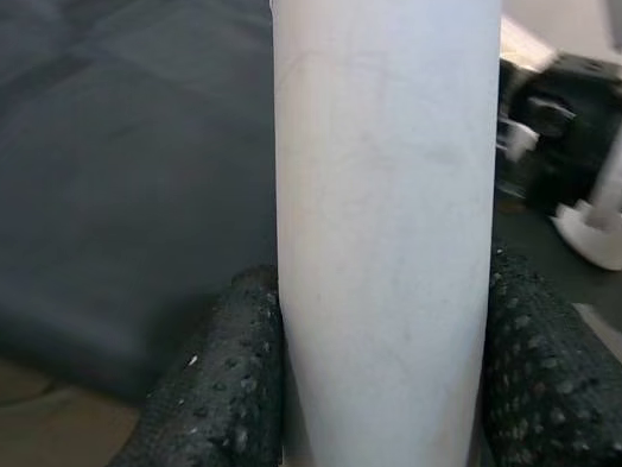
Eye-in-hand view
Using depth, how far is the spot at (x=483, y=351) from the white tube at (x=384, y=237)? I need it in mm. Answer in a sentence.
Measured in 3D, the distance from the spot at (x=483, y=351) to the white tube at (x=384, y=237) is 25 millimetres.
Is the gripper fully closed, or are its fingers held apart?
The gripper is partly open, with its fingers held apart by an object between them.
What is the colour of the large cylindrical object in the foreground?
The large cylindrical object is white.
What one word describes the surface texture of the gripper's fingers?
Bumpy
